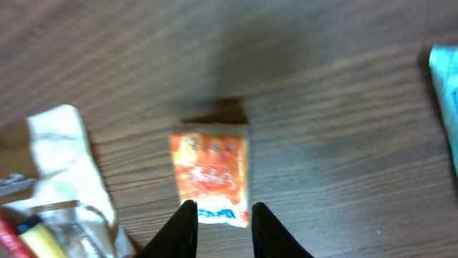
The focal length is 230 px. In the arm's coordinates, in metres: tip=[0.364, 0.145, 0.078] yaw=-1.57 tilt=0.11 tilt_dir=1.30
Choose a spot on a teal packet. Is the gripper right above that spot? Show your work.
Teal packet: at (444, 54)
Spot straight below the gripper: (236, 148)
Gap right in the image ~ 0.113 m
Gap up in the image ~ 0.057 m
Image right, in the arm's axes = (cos(yaw), sin(yaw)) = (cos(-1.57), sin(-1.57)) = (0.001, -1.000)
Image up, in the arm's axes = (-sin(yaw), cos(yaw)) = (1.000, 0.001)
Move = gap right * image right + gap up * image up = 0.113 * (0.001, -1.000) + 0.057 * (1.000, 0.001) = (0.057, -0.113) m
New position = tip + move = (0.364, 0.145) + (0.057, -0.113) = (0.421, 0.032) m
Distance to move = sqrt(0.057**2 + (-0.113)**2) = 0.127 m
Lined up (within 0.02 m)? 0.127 >= 0.02, so no
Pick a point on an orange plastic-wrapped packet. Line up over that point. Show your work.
Orange plastic-wrapped packet: at (209, 147)
Spot straight below the gripper: (236, 148)
Gap right in the image ~ -0.018 m
Gap up in the image ~ -0.001 m
Image right, in the arm's axes = (cos(yaw), sin(yaw)) = (cos(-1.57), sin(-1.57)) = (0.001, -1.000)
Image up, in the arm's axes = (-sin(yaw), cos(yaw)) = (1.000, 0.001)
Move = gap right * image right + gap up * image up = -0.018 * (0.001, -1.000) + (-0.001) * (1.000, 0.001) = (-0.001, 0.018) m
New position = tip + move = (0.364, 0.145) + (-0.001, 0.018) = (0.363, 0.163) m
Distance to move = sqrt((-0.001)**2 + 0.018**2) = 0.018 m
Lined up to begin with (within 0.02 m)? 0.018 < 0.02, so yes
